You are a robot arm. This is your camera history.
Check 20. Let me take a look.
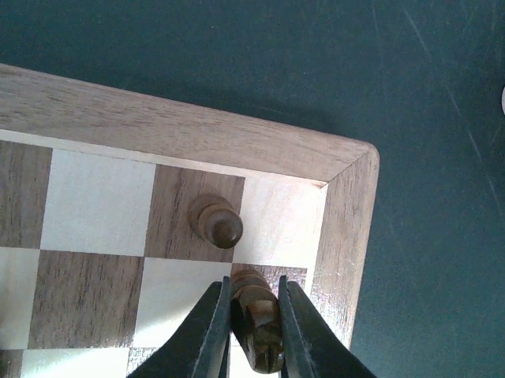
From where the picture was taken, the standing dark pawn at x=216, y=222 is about 3.2 in away.
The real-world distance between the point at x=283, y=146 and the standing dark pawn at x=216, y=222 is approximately 1.8 in.
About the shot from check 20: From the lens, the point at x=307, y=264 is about 4.6 in away.
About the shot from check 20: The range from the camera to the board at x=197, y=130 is 4.0 in.
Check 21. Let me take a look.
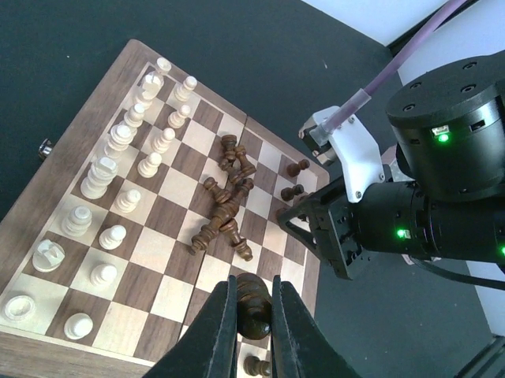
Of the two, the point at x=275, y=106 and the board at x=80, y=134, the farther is the point at x=275, y=106.
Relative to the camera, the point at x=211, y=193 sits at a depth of 11.8 in.
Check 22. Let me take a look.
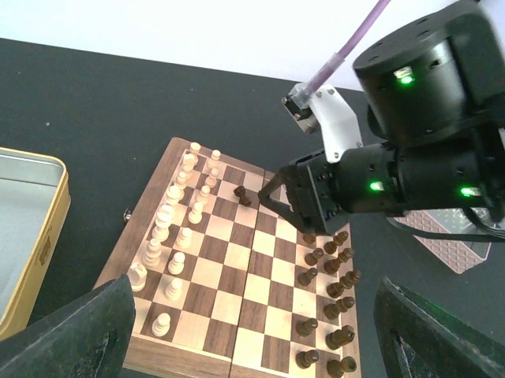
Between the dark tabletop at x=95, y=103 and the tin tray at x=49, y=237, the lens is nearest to the tin tray.
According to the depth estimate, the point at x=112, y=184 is 15.3 in from the camera.
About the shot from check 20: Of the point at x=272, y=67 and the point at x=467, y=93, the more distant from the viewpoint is the point at x=467, y=93.
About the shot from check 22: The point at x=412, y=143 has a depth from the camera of 7.5 in.
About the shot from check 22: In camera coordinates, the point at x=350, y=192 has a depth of 9.7 in.
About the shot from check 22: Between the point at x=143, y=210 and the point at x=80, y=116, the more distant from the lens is the point at x=80, y=116.
